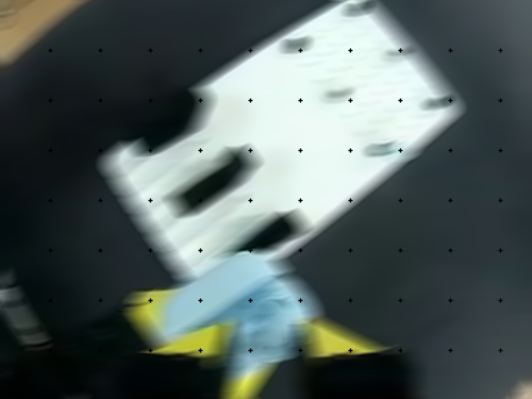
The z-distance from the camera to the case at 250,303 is 4.1 inches.
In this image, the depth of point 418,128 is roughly 11.4 inches.
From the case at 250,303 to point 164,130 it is 7.5 inches.
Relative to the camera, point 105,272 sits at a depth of 11.1 inches.
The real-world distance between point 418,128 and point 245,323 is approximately 10.3 inches.
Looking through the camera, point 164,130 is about 10.1 inches away.
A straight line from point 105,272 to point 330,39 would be 11.8 inches long.
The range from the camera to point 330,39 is 11.6 inches.
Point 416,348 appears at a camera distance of 11.2 inches.
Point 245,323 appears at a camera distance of 4.0 inches.
